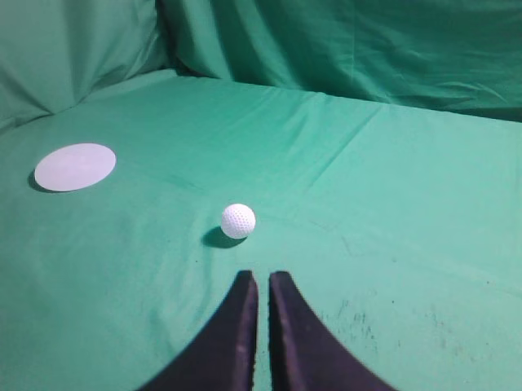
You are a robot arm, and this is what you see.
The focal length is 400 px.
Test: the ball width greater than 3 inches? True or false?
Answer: False
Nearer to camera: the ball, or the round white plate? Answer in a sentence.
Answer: The ball sits closer.
